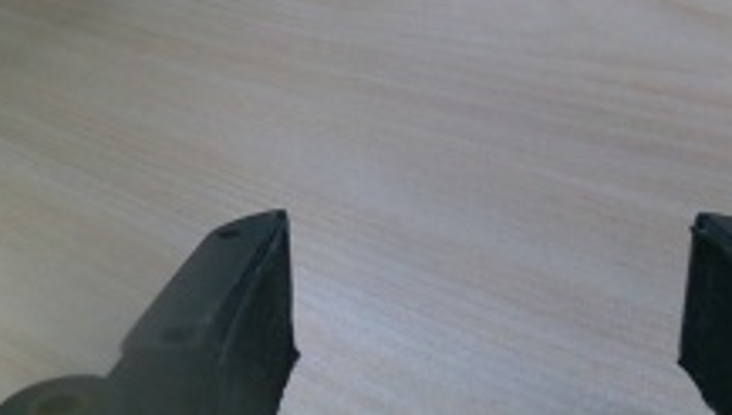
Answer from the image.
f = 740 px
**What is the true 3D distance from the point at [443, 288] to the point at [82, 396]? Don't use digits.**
ninety-one millimetres

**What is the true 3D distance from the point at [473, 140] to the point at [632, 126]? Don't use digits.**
thirty-six millimetres

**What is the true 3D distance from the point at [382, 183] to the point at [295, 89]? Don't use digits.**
forty-one millimetres

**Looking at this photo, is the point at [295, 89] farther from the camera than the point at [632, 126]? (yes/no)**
yes

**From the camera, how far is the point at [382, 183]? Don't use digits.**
one hundred sixty-nine millimetres

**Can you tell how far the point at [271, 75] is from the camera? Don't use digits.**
one hundred ninety-seven millimetres

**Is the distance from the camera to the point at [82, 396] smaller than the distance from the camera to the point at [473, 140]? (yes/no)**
yes

